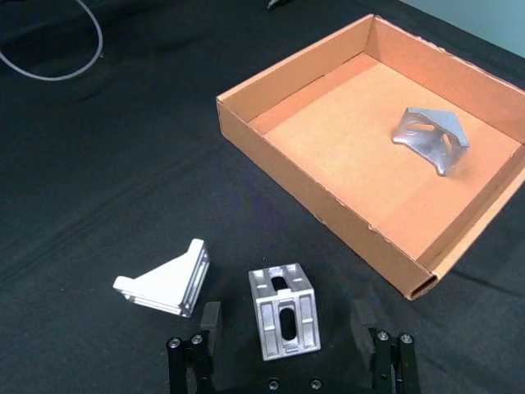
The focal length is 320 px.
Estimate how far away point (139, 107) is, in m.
0.303
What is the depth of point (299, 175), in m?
0.224
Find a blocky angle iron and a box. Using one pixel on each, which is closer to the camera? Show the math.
Blocky angle iron: at (285, 312), depth ≈ 18.8 cm
Box: at (312, 185), depth ≈ 22.0 cm
Comparison: 18.8 < 22.0
Closer: blocky angle iron
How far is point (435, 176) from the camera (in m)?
0.264
